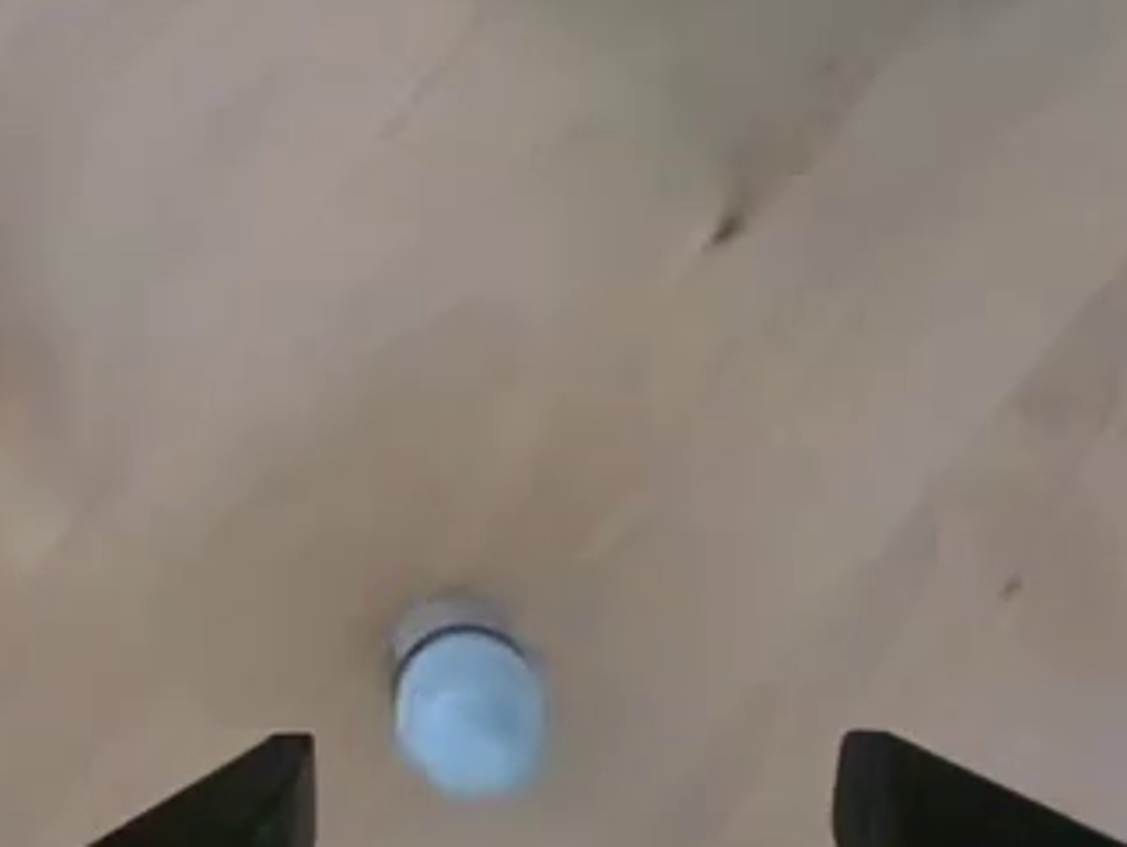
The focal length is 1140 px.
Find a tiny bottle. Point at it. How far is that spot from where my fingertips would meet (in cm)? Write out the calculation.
Where the fingertips would meet: at (542, 784), depth: about 11.0 cm
Tiny bottle: at (463, 705), depth: about 13.9 cm
Ahead = object depth - fingertip depth = 13.9 - 11.0 = 2.9 cm
Right of the fingertips: about -0.7 cm
Down from the fingertips: about -0.5 cm
Total distance = sqrt(ahead^2 + right^2 + down^2) = sqrt(2.9^2 + (-0.7)^2 + (-0.5)^2) = 3.0 cm
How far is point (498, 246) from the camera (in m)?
0.152
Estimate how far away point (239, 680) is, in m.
0.159
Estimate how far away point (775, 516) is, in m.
0.159
